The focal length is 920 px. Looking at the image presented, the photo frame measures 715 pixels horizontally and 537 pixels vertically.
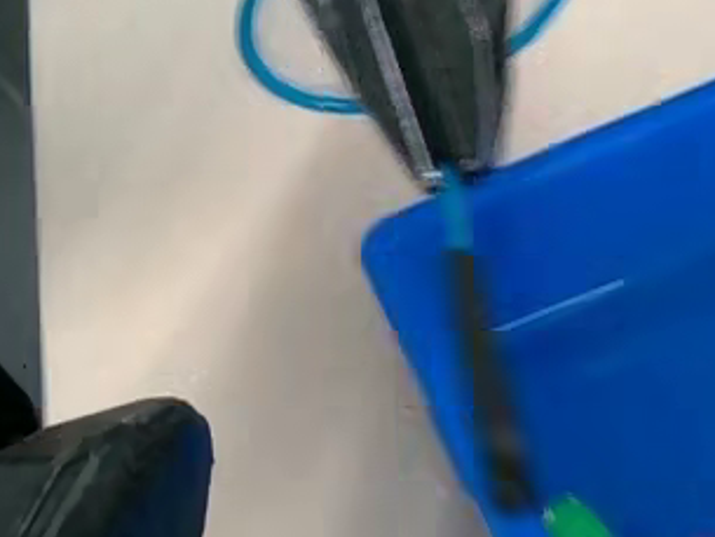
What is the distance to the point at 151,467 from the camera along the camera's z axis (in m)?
0.079

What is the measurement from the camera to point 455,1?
0.451ft

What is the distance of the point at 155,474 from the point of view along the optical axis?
0.079m

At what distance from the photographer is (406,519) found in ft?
0.861

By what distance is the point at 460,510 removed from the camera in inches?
10.04

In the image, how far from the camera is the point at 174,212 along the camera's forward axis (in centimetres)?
40.4

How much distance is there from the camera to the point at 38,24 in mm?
538

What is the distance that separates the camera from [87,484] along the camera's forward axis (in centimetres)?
7.1

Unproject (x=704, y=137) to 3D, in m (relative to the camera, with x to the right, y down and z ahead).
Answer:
(0.094, -0.036, 0.243)

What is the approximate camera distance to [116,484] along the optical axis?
0.239ft
